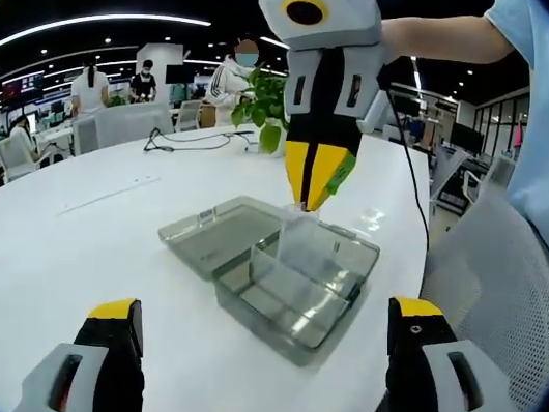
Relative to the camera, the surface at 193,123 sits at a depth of 106.9 in.
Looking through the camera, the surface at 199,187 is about 17.9 in away.
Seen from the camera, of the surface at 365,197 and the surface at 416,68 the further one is the surface at 416,68.
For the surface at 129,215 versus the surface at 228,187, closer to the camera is the surface at 129,215.
